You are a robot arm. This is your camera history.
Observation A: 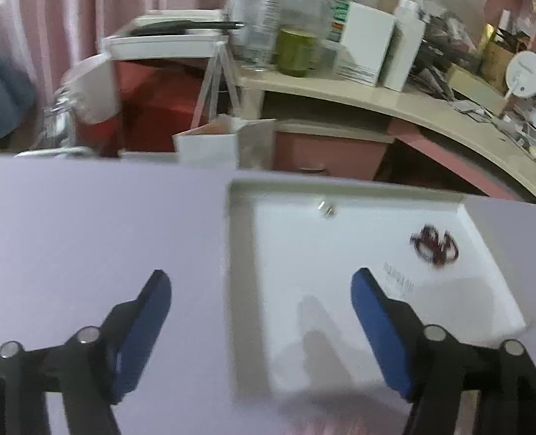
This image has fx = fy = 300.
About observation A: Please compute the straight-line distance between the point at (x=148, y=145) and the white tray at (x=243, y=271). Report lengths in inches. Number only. 18.0
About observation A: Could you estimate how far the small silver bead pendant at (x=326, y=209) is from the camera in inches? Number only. 11.6
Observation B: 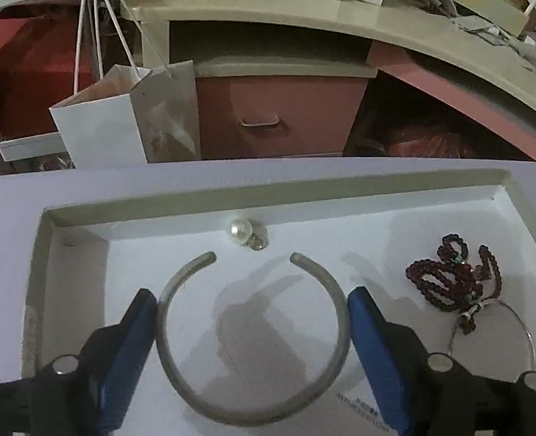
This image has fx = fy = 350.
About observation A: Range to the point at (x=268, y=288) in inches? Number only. 9.1
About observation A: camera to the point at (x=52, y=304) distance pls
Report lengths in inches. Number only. 7.2
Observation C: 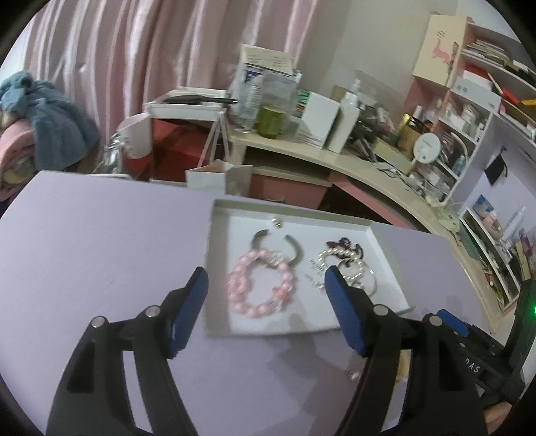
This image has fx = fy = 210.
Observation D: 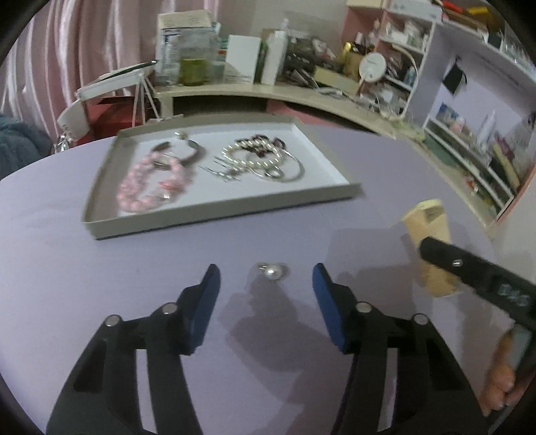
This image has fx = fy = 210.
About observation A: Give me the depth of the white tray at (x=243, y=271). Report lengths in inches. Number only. 9.3
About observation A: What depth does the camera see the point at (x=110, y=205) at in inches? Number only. 10.3
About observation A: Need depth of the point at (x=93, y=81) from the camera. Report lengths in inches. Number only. 15.7
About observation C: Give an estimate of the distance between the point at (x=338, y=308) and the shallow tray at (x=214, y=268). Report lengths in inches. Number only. 6.9
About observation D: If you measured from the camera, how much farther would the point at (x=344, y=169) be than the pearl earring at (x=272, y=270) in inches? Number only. 3.6
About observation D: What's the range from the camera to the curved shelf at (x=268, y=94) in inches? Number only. 22.7
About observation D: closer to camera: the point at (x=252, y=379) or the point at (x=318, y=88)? point at (x=252, y=379)
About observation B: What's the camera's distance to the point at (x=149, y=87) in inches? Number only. 15.8
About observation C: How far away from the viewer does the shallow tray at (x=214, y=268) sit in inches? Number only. 9.3
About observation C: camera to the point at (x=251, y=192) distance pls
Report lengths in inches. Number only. 28.1
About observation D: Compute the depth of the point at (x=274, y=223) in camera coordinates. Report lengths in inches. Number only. 7.8
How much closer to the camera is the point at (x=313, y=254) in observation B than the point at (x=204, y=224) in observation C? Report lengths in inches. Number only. 4.2
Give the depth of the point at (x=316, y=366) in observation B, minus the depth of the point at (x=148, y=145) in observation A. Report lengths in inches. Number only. -17.2
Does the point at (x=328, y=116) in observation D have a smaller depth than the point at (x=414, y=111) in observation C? Yes
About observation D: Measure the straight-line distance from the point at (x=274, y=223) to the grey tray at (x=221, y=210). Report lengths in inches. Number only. 2.1
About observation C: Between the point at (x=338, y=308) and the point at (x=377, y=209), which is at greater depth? point at (x=377, y=209)
